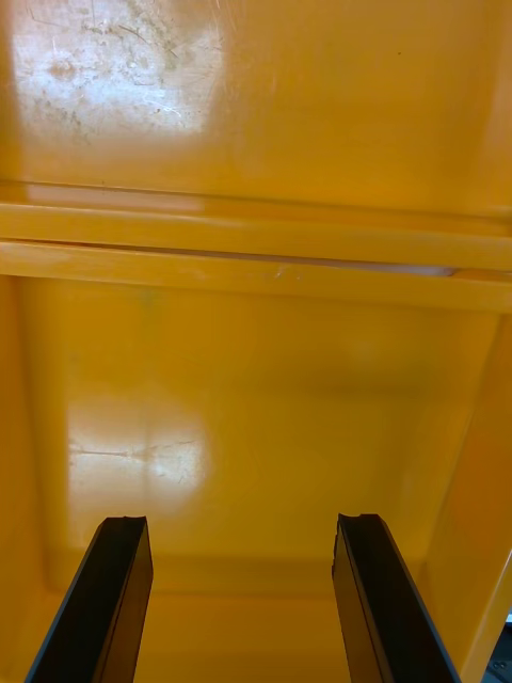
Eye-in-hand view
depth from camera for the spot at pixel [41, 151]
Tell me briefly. Maybe 22.2cm.
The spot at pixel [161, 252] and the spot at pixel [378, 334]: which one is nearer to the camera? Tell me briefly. The spot at pixel [161, 252], I think.
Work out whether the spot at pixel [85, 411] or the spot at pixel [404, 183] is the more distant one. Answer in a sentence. The spot at pixel [85, 411] is farther.
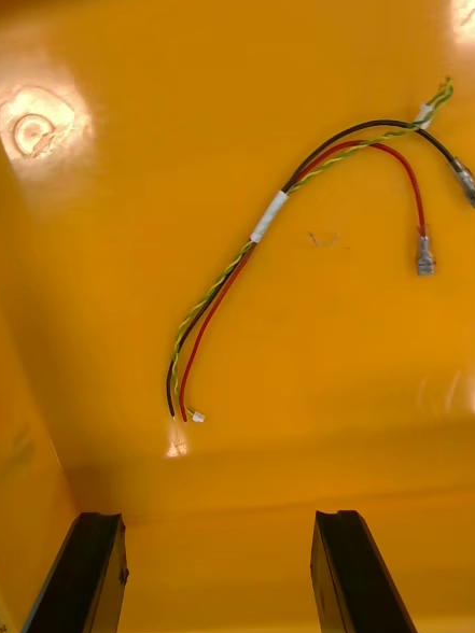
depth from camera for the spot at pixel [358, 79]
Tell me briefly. Maybe 16.9cm.
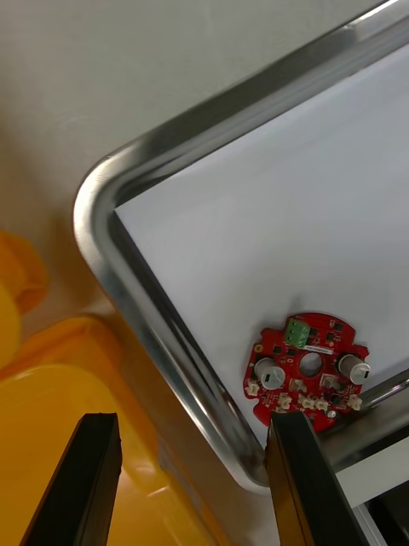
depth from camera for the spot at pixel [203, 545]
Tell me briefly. Maybe 18.7cm.
